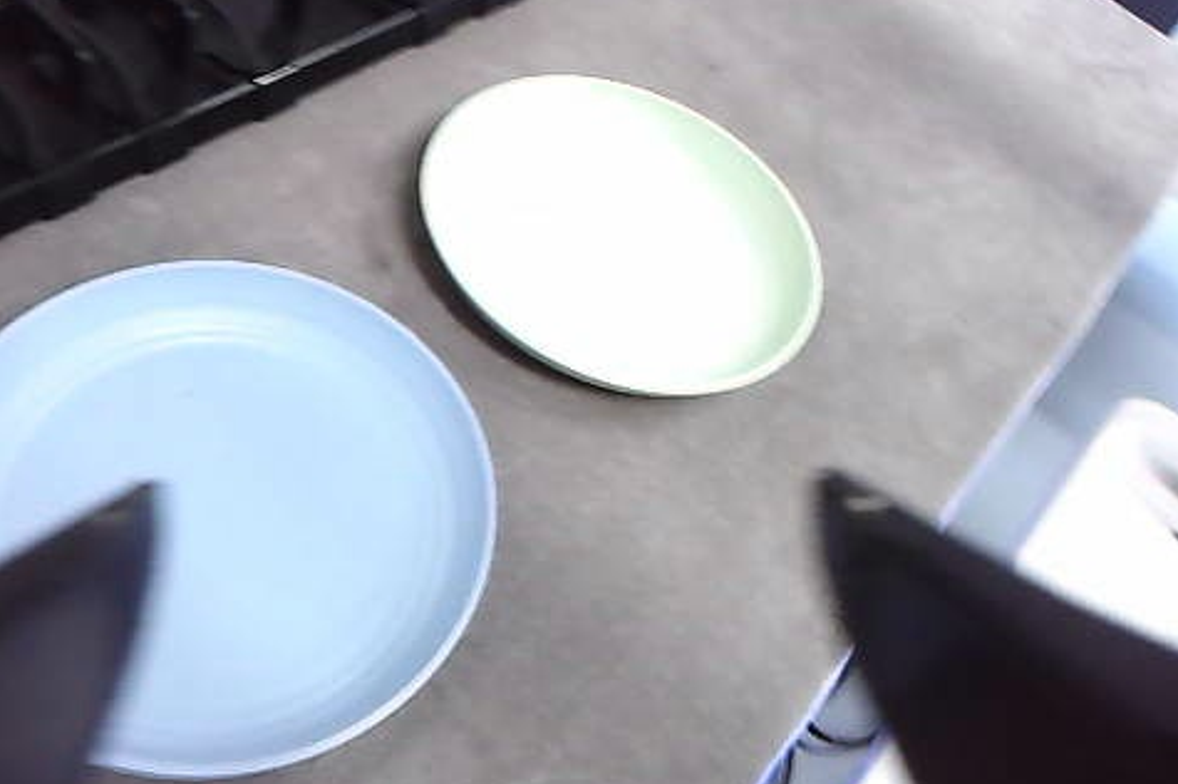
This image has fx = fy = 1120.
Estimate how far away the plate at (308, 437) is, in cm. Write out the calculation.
Actual size ~ 19.8 cm
Edges: (17, 321), (409, 696)
Size in the image = sqrt((409 - 17)**2 + (696 - 321)**2) = 542 px
Distance = focal length * actual size / size in the image = 1120 * 19.8 / 542 = 40.9 cm
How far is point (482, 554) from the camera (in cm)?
40.9
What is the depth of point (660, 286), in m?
0.55
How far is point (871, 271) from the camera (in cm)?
60.0
